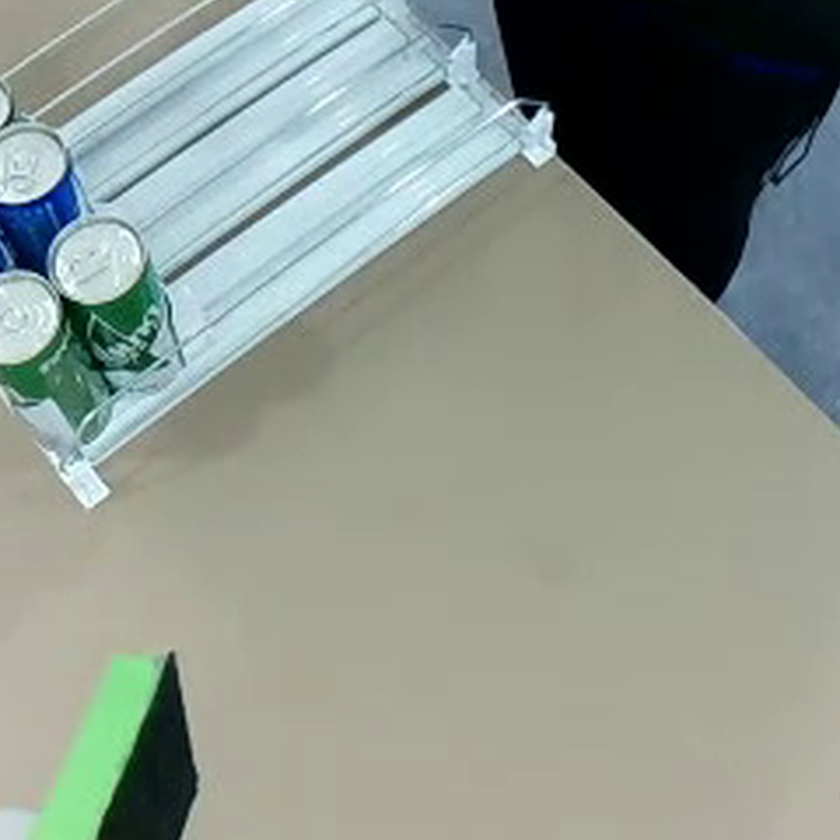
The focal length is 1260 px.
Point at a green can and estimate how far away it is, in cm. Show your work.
Position in the image: (103, 274)
Endpoints: (70, 323), (163, 284)
Size in the image = sqrt((163 - 70)**2 + (323 - 284)**2) = 101 px
True size ~ 5.4 cm
Depth = focal length * true size / size in the image = 1260 * 5.4 / 101 = 67.4 cm
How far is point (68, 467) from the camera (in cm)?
70.0
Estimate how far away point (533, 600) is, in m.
0.706
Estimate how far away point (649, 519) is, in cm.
72.9
